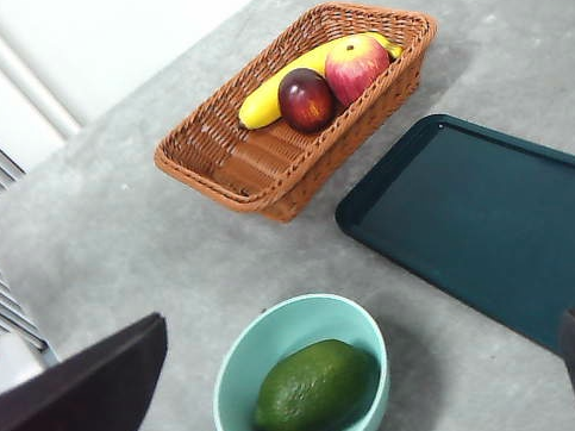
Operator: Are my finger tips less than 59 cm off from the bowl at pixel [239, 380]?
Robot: Yes.
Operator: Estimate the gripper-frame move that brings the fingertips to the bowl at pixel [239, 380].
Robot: 8.7 cm to the left, 18.3 cm down and 20.2 cm forward.
